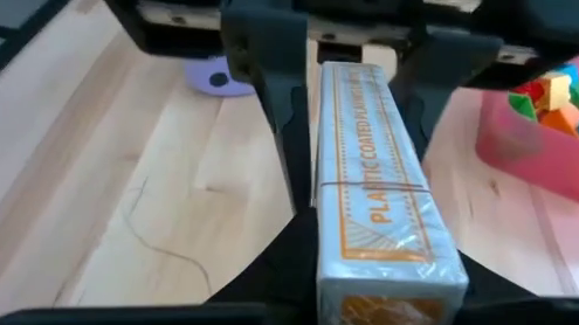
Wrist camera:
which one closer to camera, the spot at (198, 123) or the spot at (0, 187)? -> The spot at (0, 187).
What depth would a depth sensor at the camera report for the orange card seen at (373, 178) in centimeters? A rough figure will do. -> 8 centimeters.
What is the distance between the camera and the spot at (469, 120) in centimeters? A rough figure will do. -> 39 centimeters.
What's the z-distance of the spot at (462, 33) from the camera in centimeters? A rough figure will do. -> 14 centimeters.
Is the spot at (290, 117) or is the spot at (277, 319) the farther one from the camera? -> The spot at (290, 117).
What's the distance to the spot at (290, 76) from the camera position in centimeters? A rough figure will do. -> 14 centimeters.
